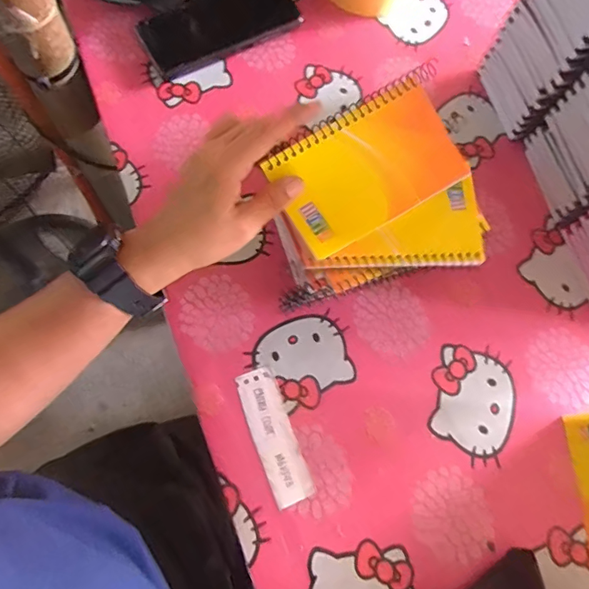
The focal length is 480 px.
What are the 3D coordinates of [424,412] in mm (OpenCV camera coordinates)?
(107, 97, 397)

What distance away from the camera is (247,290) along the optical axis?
42.6cm

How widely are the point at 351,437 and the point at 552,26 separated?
1.254 feet

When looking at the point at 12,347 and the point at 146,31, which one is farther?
the point at 146,31

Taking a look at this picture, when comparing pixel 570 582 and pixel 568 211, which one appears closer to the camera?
pixel 570 582

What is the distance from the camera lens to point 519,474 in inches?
15.19

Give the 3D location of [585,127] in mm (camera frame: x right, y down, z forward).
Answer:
(247, -142, 408)

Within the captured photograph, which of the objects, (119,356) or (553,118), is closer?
(553,118)

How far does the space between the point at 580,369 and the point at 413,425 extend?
15.6 cm

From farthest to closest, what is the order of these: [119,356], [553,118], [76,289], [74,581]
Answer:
[119,356] → [553,118] → [76,289] → [74,581]

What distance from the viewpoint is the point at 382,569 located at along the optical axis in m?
0.359

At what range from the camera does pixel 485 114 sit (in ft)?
1.625

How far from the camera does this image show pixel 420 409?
39.8cm

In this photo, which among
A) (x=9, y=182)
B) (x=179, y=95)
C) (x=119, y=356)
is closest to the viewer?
(x=179, y=95)

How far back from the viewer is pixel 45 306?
32.5 cm

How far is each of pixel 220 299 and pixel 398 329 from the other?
157 millimetres

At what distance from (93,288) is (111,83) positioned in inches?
10.80

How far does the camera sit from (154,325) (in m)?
1.347

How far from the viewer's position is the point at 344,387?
0.402m

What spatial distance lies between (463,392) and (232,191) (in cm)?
25.2

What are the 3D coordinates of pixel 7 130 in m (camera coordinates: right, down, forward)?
(-0.411, -0.234, 0.691)

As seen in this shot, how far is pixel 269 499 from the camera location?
0.372m

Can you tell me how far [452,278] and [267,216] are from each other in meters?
0.196
